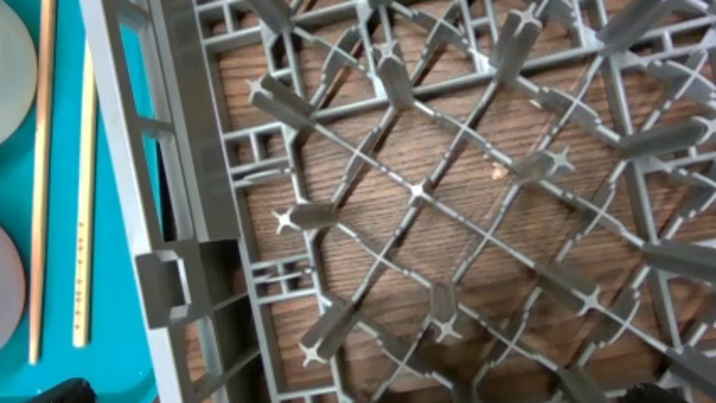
camera to the grey dish rack seen at [499, 198] distance pls
(in mm)
Roughly 285 mm

Point [165, 39] and point [110, 186]: which of them is farther from the lens?
Point [110, 186]

How far does point [656, 149] lie from the point of view of this shot (mm)?
Roughly 231 mm

Please tell me the depth of point [32, 263] as seen from the camera. (in mm)
Roughly 319 mm

If you stretched a string from the grey dish rack seen at [499, 198] straight to point [32, 263], how long would it be (mm)?
Roughly 270 mm

